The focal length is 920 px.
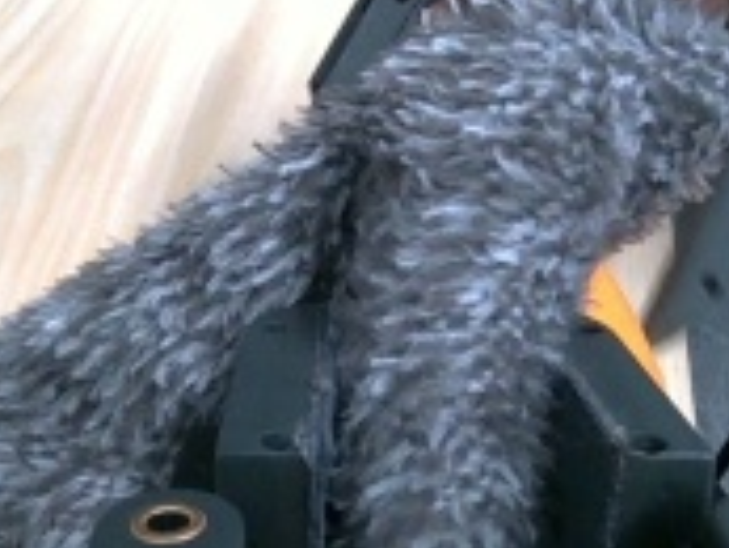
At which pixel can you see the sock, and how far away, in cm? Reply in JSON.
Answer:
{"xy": [461, 233], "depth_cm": 9.8}

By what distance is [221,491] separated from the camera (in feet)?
0.251

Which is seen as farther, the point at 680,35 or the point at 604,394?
the point at 680,35

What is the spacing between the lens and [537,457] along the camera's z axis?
0.293 feet

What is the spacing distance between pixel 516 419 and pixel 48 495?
5.1 cm

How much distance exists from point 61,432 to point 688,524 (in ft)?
0.220

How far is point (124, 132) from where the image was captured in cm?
31.3

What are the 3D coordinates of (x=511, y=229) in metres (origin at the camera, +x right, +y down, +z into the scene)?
(0.016, -0.005, 0.099)

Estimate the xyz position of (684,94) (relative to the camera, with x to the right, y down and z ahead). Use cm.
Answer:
(4.0, -2.2, 11.5)

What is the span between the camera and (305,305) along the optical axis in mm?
115

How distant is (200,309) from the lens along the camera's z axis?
0.108 m

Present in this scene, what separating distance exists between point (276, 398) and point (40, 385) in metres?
0.035

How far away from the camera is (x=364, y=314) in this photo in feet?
0.327

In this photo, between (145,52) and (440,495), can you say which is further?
(145,52)

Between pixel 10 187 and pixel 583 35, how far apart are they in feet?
0.705

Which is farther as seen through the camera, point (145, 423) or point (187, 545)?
point (145, 423)

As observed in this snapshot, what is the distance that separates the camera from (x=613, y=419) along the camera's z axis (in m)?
0.082

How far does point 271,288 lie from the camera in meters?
0.112
